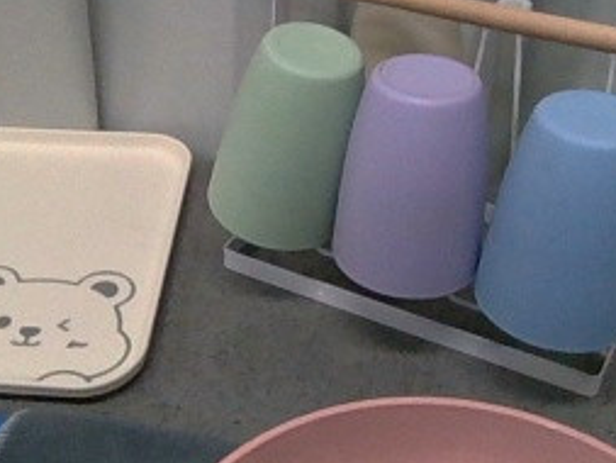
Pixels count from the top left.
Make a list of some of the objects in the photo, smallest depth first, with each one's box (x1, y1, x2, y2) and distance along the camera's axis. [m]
- purple cup: [331, 54, 487, 300], 0.468 m
- green cup: [207, 22, 363, 251], 0.510 m

